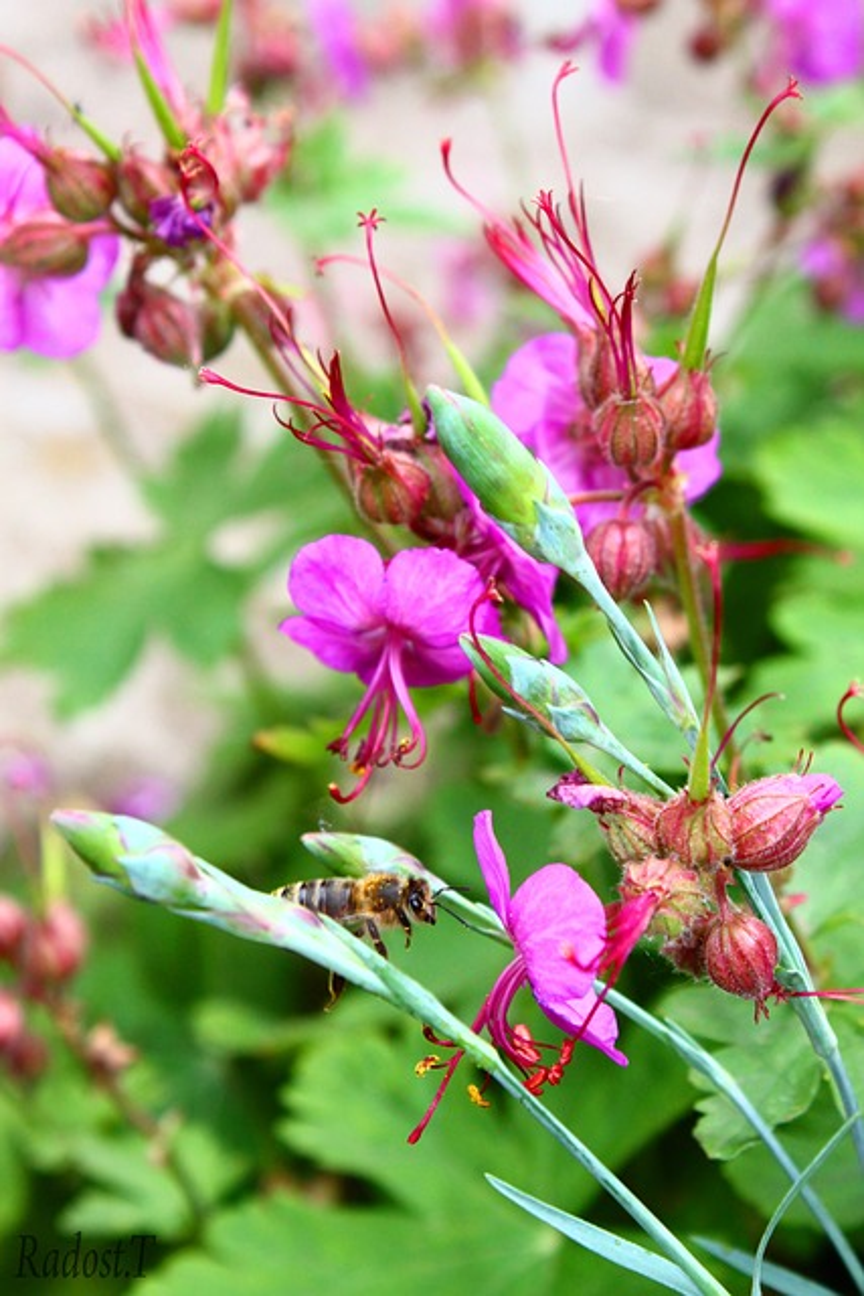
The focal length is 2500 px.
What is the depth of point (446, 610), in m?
0.215
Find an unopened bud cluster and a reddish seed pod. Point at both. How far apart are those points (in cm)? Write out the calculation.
Unopened bud cluster: pixel (705, 863), depth ~ 19.5 cm
Reddish seed pod: pixel (778, 819), depth ~ 19.5 cm
Gap across the image ~ 0.7 cm
Depth gap = 19.5 - 19.5 = 0.0 cm
Total distance = sqrt(gap across the image**2 + depth gap**2) = sqrt(0.7**2 + 0.0**2) = 0.7 cm
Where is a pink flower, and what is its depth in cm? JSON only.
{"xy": [543, 964], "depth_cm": 19.1}
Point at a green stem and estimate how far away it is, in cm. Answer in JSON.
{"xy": [612, 1185], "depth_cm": 18.7}
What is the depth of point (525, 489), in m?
0.197
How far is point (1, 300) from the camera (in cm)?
26.0
